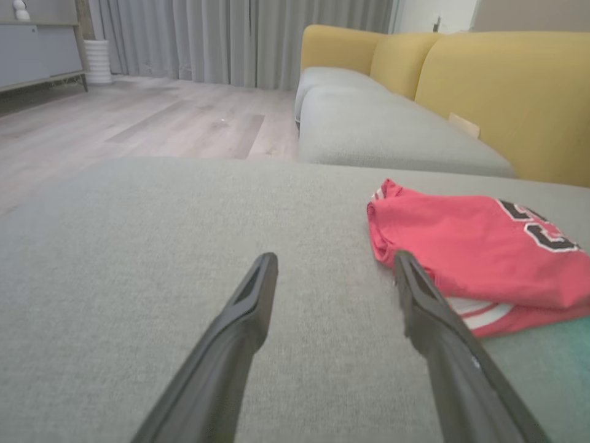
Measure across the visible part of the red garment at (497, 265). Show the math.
Actual span ≈ 21.6 cm
Opposite edges: (385, 180), (567, 319)
Apparent span = √((567 − 385)² + (319 − 180)²) = 229 px
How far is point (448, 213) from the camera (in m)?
0.313
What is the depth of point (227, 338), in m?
0.077
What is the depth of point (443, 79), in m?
1.338
